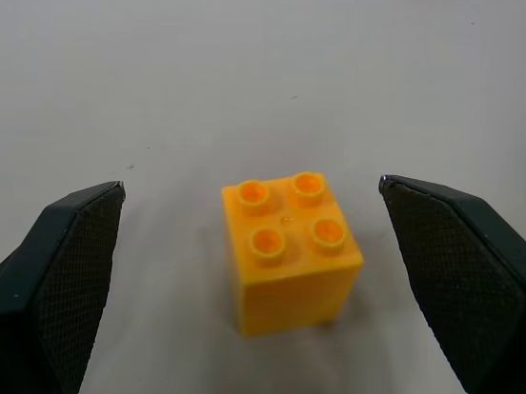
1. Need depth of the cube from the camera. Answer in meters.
approx. 0.094 meters
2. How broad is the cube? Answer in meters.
approx. 0.032 meters
